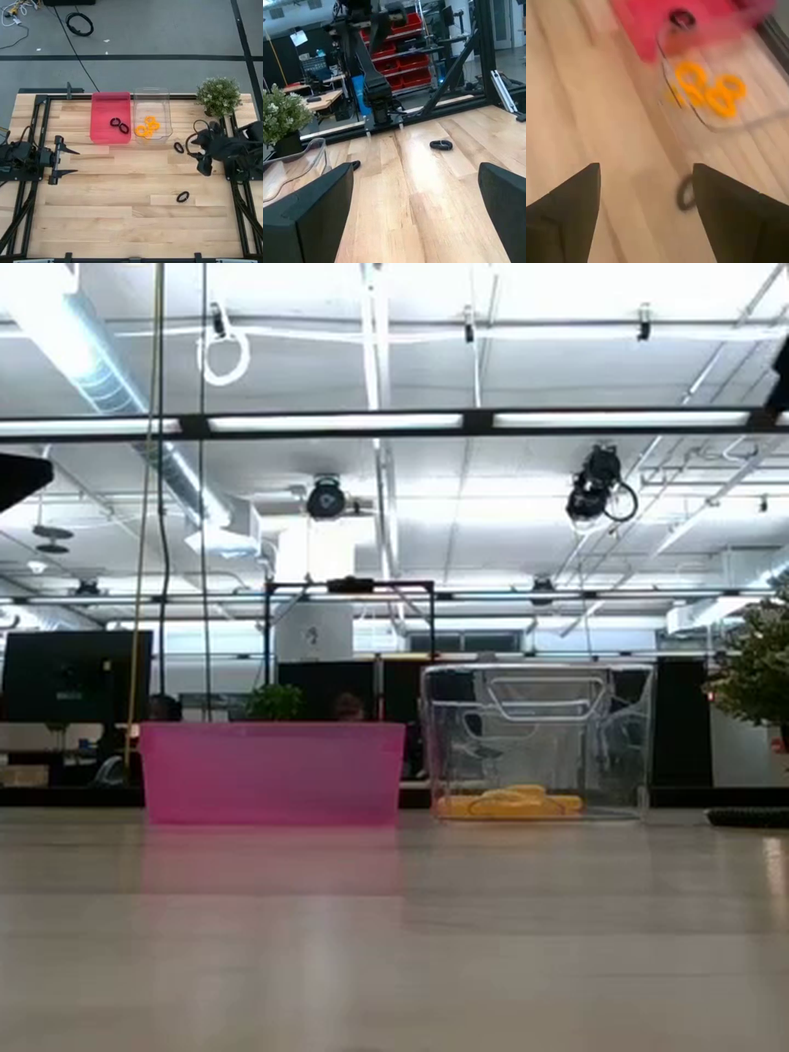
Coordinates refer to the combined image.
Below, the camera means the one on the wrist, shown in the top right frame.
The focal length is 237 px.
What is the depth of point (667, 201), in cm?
34.0
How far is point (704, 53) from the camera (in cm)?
43.3
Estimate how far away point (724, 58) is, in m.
0.43
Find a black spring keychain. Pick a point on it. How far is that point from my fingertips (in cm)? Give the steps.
Where the fingertips would meet: at (649, 173), depth: about 10.9 cm
Black spring keychain: at (686, 197), depth: about 34.2 cm
Forward = object depth - fingertip depth = 34.2 - 10.9 = 23.3 cm
Right of the fingertips: about 7.7 cm
Down from the fingertips: about 7.4 cm
Total distance = sqrt(forward^2 + right^2 + down^2) = sqrt(23.3^2 + 7.7^2 + 7.4^2) = 25.6 cm
